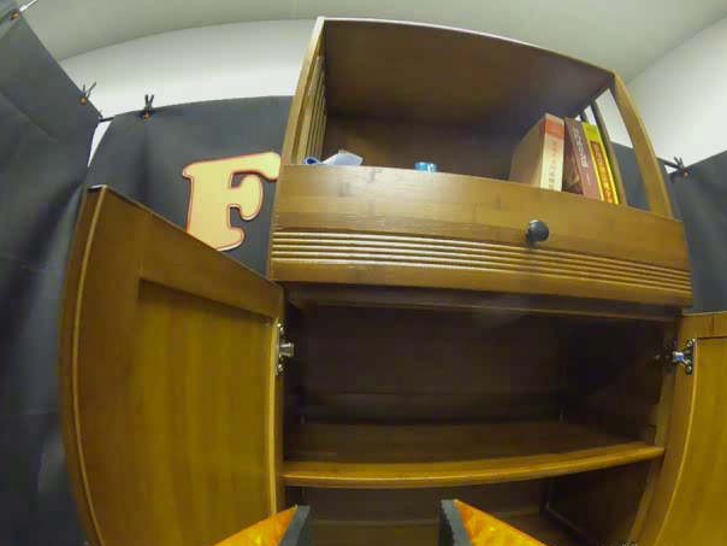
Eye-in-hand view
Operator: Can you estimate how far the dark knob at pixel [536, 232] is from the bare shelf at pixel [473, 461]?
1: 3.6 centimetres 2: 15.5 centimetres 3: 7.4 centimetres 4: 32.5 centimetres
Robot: 4
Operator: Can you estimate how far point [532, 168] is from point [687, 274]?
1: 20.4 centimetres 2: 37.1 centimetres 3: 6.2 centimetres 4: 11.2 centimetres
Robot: 2
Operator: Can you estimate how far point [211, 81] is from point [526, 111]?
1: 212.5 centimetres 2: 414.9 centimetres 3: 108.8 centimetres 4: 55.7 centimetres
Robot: 3
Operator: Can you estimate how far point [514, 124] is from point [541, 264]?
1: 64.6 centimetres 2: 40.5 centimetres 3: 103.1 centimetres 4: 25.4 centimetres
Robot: 1
